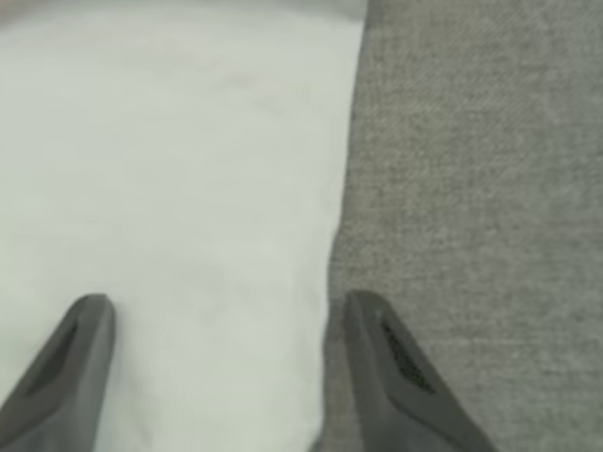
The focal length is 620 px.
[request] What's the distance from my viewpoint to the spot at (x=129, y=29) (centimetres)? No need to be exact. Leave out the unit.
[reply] 12
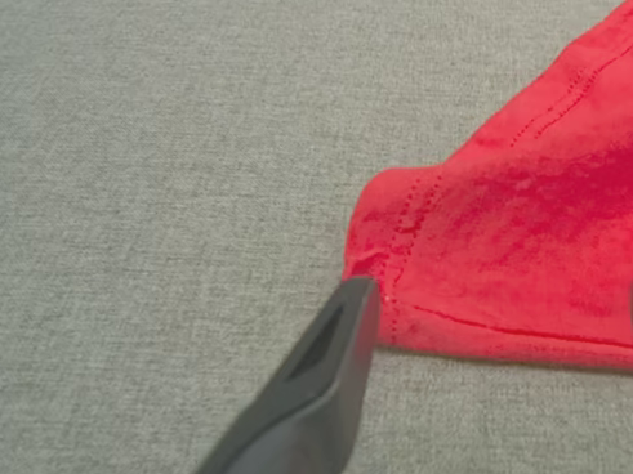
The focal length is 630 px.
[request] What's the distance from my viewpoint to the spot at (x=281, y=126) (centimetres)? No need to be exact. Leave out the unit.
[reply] 22
